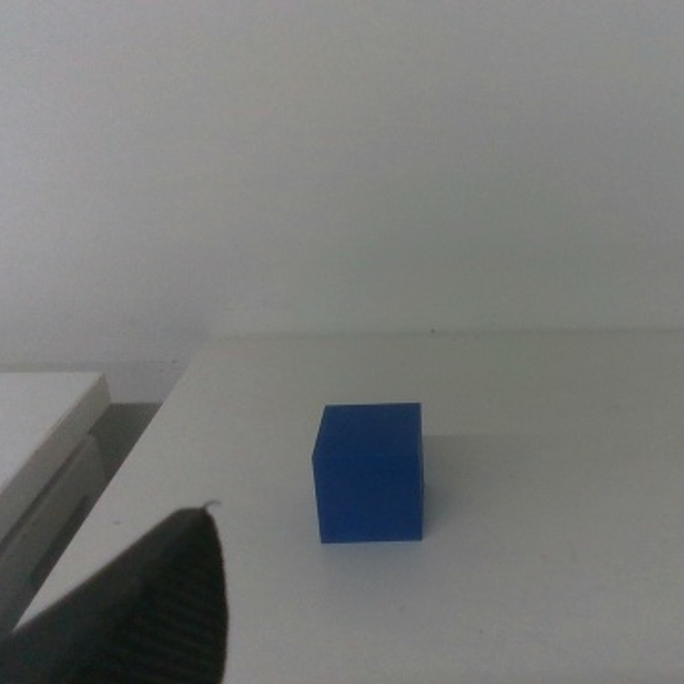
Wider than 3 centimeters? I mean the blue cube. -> Yes
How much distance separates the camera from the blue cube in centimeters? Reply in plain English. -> The blue cube sits 41.9 centimeters from the camera.
